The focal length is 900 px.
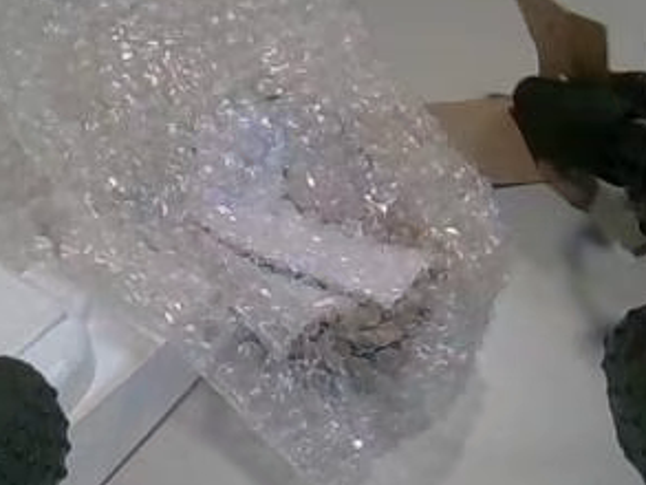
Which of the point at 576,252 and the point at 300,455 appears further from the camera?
the point at 576,252

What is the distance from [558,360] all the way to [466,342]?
0.095 feet

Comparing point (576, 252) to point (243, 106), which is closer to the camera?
point (243, 106)

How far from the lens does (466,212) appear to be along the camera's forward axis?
0.955 ft

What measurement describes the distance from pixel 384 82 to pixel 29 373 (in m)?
0.23

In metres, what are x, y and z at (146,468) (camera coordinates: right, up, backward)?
(-0.047, -0.061, -0.233)

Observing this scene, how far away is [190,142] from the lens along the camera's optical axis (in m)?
0.27

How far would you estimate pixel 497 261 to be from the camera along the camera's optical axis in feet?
0.96

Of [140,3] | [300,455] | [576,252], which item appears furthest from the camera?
[576,252]

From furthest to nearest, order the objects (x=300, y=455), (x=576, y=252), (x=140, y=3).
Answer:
1. (x=576, y=252)
2. (x=140, y=3)
3. (x=300, y=455)

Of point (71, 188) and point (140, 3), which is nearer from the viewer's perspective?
point (71, 188)

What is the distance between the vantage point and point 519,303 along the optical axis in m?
0.29

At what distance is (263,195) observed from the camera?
0.27 m

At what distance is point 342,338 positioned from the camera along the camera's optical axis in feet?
0.82

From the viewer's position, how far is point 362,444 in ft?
0.80

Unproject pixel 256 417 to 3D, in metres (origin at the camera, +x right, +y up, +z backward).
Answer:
(-0.017, -0.046, -0.231)

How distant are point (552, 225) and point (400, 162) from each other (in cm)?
6.4

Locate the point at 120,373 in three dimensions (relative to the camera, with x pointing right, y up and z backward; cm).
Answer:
(-5.4, -3.5, -23.2)

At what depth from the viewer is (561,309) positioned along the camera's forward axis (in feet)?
0.96

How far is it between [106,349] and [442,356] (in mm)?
98

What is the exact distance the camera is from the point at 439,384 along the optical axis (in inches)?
10.31

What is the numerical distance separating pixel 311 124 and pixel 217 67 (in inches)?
1.37
